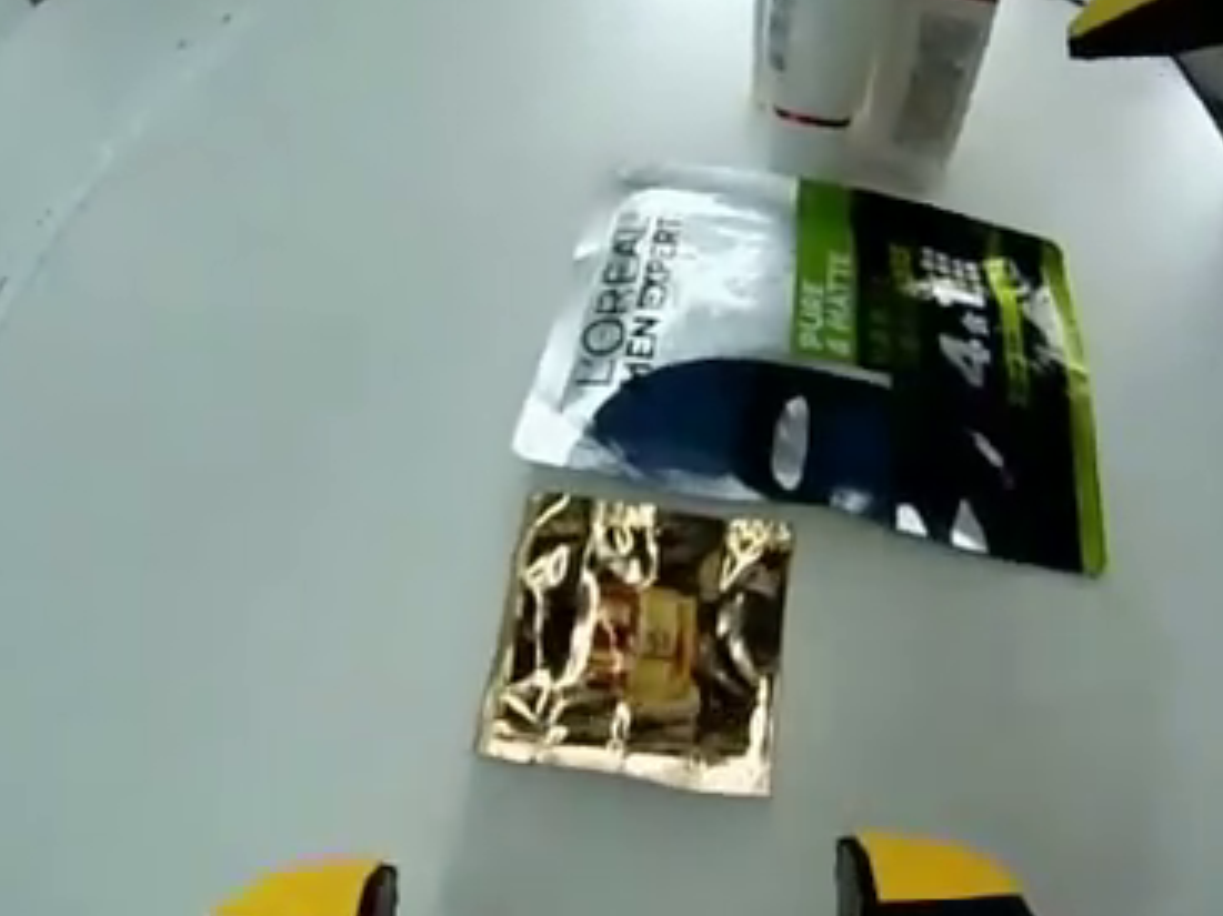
width of the gold foil sachet seen at x=641, y=644 = 6 cm
